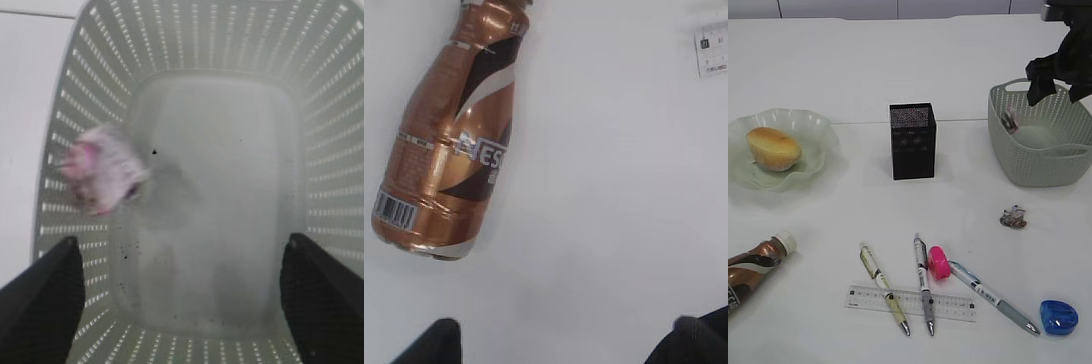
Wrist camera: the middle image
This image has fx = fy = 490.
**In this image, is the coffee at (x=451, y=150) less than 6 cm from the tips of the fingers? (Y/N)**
N

